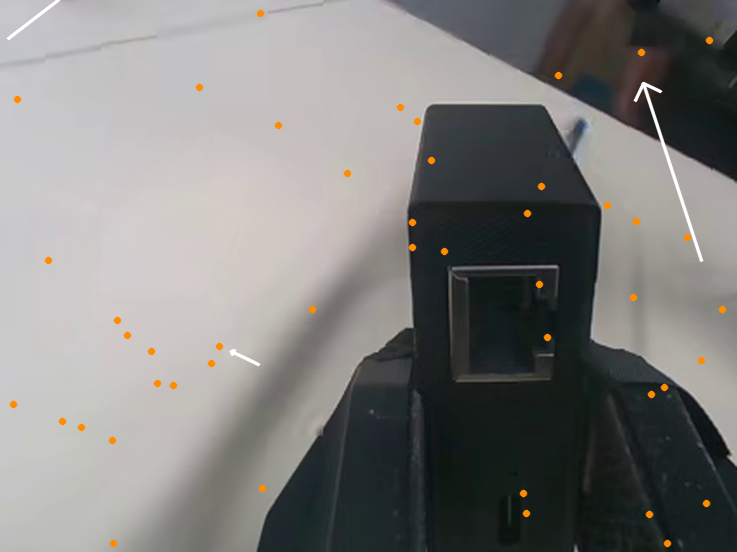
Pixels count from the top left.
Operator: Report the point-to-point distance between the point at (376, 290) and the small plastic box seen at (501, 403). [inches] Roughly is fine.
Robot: 8 inches
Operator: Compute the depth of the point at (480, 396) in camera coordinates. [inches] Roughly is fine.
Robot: 3 inches
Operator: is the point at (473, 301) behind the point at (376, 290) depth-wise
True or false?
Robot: false
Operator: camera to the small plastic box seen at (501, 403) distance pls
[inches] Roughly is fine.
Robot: 3 inches
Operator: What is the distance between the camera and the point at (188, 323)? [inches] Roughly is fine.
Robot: 9 inches
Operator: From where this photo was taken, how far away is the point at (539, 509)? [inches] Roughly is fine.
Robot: 3 inches
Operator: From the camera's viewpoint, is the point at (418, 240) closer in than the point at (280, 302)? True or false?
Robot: true
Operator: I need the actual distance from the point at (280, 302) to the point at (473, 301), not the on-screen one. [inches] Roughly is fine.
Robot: 7 inches
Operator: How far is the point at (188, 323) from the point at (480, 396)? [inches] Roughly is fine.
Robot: 6 inches
